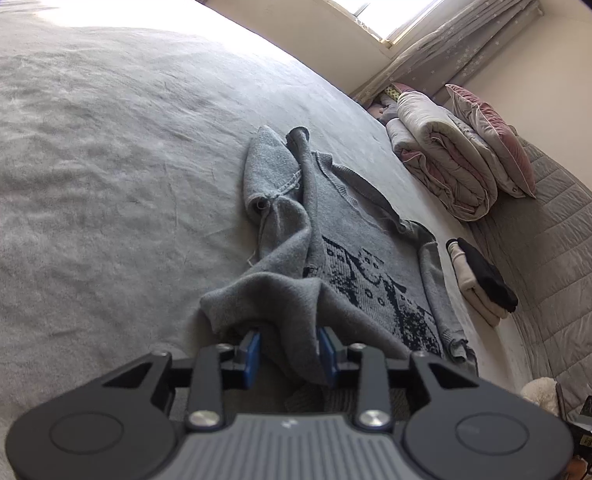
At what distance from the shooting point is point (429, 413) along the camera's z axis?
0.174 feet

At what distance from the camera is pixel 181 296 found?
0.160 metres

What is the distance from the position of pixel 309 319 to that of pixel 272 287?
25mm

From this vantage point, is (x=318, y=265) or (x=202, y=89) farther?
(x=202, y=89)

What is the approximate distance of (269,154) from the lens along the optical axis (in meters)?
0.315

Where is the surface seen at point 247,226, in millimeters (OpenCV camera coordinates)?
(-40, -12, 240)

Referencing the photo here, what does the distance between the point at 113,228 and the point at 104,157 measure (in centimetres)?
7.1

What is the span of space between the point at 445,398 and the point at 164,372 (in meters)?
0.078

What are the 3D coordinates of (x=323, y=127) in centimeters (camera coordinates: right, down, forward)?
(5.9, -24.6, 60.3)

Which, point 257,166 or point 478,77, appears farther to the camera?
point 478,77

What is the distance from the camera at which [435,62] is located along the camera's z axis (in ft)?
6.046

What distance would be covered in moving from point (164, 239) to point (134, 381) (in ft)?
0.397

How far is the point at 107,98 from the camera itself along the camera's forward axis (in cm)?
22.2

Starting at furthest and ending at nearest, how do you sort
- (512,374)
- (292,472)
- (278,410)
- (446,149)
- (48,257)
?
(446,149), (512,374), (278,410), (48,257), (292,472)

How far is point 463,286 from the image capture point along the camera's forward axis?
545mm

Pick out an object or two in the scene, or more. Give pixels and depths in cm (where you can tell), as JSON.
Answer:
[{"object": "grey knit sweater", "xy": [351, 232], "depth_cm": 34.9}, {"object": "quilted headboard", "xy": [557, 263]}, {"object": "pink pillow", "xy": [491, 139], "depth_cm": 91.5}, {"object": "grey bed", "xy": [98, 147], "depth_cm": 18.3}]

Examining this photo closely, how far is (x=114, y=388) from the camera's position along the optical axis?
0.058 metres

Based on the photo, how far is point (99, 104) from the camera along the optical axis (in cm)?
21.0
